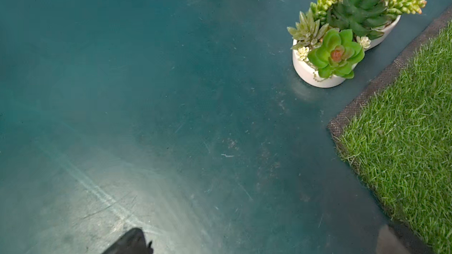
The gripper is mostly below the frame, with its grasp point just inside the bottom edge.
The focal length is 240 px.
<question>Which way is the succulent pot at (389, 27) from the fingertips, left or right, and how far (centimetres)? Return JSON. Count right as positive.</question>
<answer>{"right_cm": 15.7}</answer>
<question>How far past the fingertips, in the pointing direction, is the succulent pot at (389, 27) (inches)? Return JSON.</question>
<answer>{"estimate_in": 9.7}</answer>
